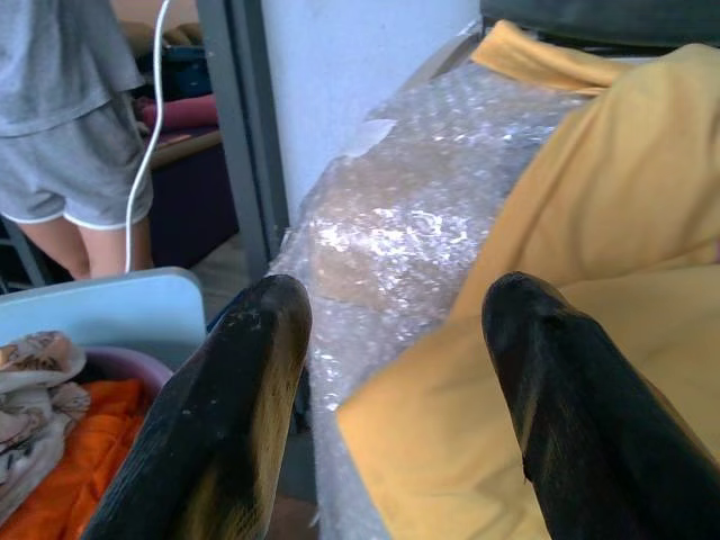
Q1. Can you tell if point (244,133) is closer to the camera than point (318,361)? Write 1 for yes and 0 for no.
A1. 0

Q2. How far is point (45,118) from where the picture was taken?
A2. Around 0.848 metres.

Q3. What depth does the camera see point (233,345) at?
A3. Around 0.070 metres.

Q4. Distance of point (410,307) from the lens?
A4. Around 0.214 metres.

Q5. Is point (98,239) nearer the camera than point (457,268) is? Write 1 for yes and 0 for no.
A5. 0

